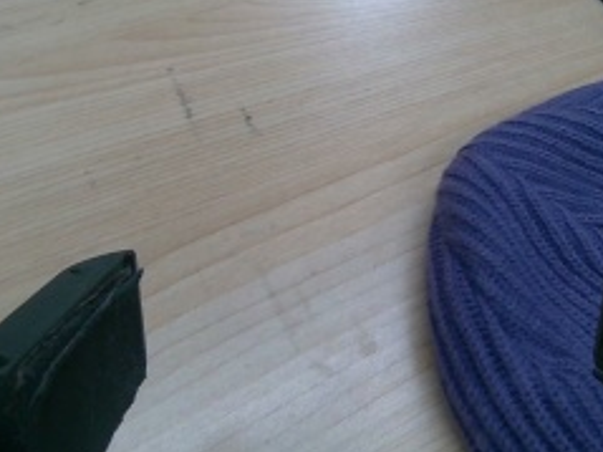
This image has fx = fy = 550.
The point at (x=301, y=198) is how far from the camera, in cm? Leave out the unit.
19.9
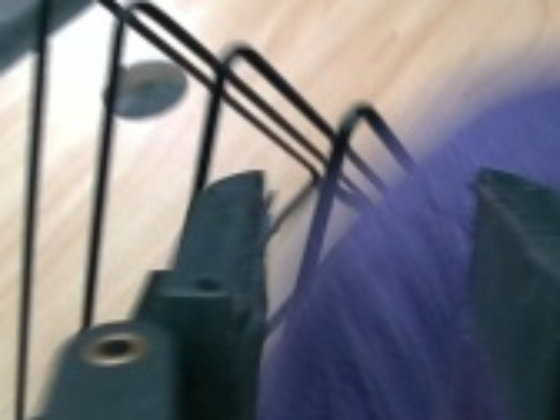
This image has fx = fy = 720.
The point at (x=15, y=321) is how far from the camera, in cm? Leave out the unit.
32.3
